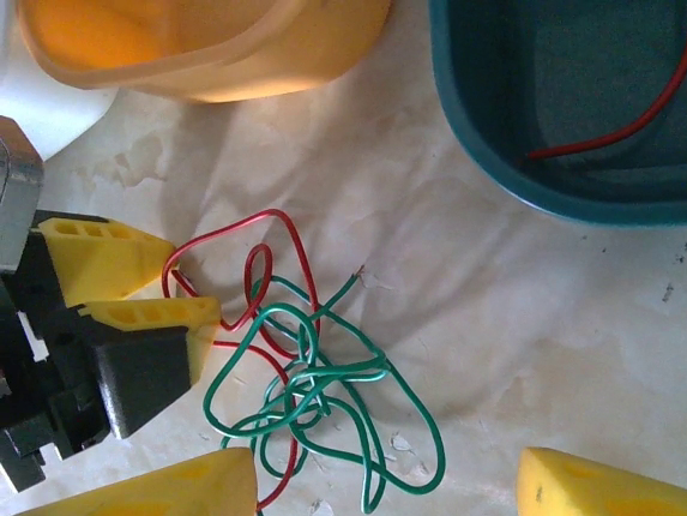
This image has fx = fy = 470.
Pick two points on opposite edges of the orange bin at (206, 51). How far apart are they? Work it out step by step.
True span ~ 14.0 cm
Edge pixels: (31, 51), (367, 51)
Span in the image = 367 - 31 = 336 px
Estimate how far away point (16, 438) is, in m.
0.162
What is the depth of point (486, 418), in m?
0.190
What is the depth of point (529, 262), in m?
0.180
